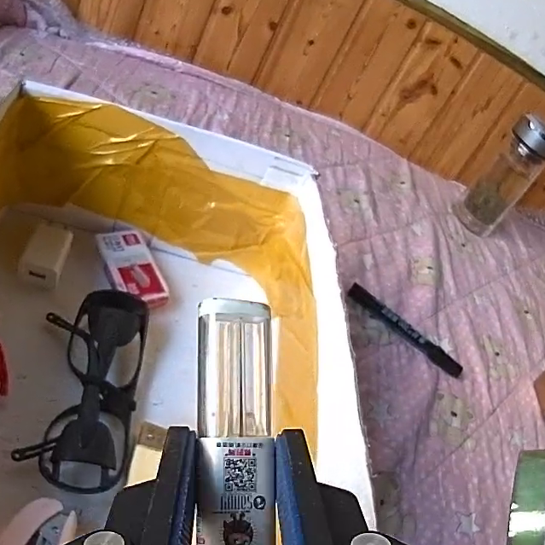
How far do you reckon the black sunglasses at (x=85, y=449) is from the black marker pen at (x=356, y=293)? Approximately 30.0 cm.
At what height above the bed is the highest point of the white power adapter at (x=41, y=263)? It reaches 2.0 cm.
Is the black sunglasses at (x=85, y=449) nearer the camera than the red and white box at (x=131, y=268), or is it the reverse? the black sunglasses
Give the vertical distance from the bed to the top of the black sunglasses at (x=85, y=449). It reaches 2.7 cm.
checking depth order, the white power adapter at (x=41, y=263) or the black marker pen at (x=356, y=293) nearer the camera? Going with the white power adapter.
